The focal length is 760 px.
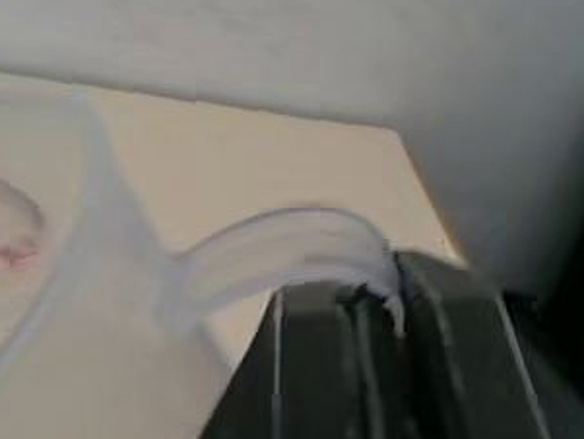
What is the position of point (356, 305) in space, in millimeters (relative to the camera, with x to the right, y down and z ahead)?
(6, 9, 75)

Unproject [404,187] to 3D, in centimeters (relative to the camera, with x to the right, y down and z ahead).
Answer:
(9.3, -2.5, 62.8)

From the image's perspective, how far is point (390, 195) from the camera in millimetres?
606

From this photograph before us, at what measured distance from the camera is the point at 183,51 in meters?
0.613

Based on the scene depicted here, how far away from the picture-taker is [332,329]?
0.230 ft

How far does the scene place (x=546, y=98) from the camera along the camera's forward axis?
0.763 metres

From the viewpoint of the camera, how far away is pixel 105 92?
60.0 centimetres

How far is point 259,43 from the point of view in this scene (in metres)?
0.626

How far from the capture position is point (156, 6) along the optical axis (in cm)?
58.8

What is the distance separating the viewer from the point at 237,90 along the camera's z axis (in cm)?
64.0

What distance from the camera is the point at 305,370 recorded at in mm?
66

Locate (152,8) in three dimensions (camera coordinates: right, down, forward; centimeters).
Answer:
(-10.4, -15.6, 58.8)

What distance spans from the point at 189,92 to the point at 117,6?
87 millimetres

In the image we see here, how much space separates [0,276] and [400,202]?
1.113ft
